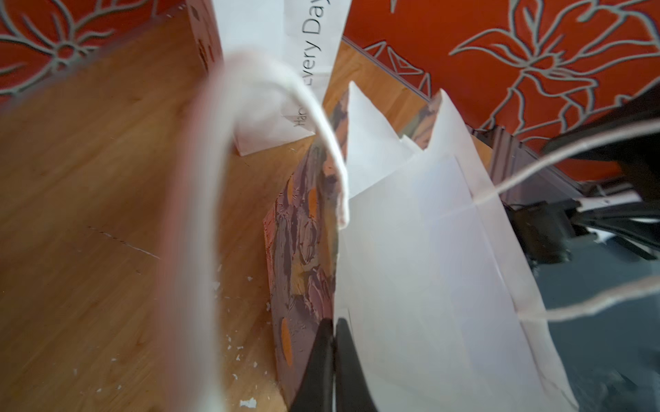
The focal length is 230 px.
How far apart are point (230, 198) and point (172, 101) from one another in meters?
0.188

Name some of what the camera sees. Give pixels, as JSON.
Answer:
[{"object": "blurred cord handle", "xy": [200, 213]}]

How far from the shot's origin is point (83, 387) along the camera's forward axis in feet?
0.812

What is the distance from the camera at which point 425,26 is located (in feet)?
1.730

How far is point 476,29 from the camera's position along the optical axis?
1.596 feet

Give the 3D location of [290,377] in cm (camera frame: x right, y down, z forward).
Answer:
(-4.1, 16.1, 22.2)

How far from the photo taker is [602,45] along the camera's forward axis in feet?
1.358

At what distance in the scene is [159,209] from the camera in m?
0.325

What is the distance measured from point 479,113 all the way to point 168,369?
779 mm

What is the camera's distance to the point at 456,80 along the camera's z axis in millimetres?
579

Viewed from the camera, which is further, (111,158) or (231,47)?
(111,158)

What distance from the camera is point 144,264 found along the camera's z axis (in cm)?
29.9

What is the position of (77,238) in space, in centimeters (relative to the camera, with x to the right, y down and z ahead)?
(-32.1, 4.6, 28.9)

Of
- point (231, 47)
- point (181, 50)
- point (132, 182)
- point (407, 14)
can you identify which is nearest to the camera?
point (231, 47)

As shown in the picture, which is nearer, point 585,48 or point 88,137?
point 88,137

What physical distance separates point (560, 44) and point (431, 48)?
0.236 metres

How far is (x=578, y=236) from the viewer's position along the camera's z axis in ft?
1.133

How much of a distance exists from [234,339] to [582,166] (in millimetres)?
844
